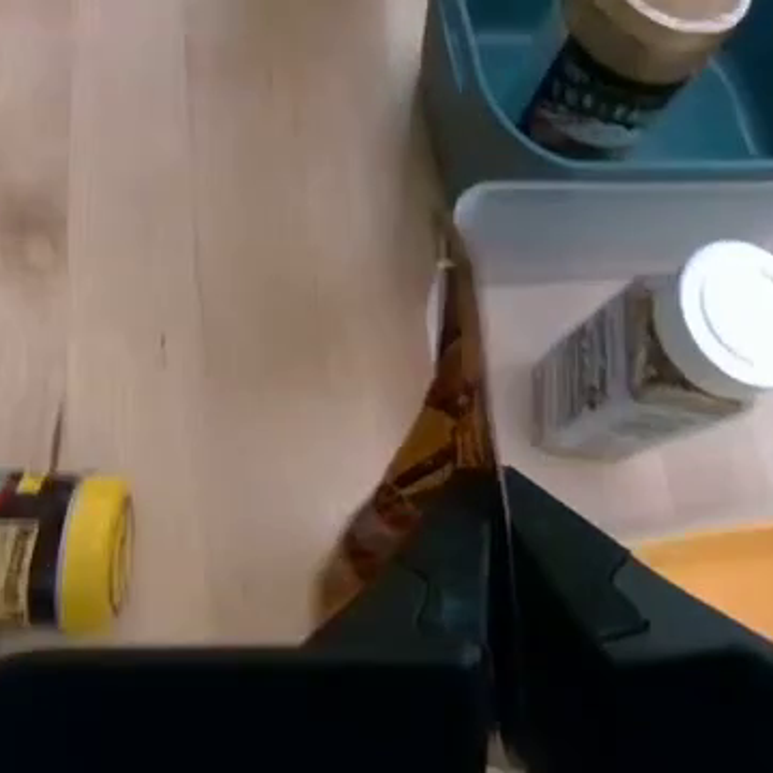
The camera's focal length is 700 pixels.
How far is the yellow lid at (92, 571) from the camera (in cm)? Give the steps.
Actual size ~ 4.4 cm
Edges: (90, 633), (97, 478)
Apparent size = sqrt((97 - 90)**2 + (633 - 478)**2) = 155 px
Distance = focal length * actual size / apparent size = 700 * 4.4 / 155 = 19.9 cm
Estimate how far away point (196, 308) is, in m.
0.276
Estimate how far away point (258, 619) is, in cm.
24.5
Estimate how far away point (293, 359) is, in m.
0.278
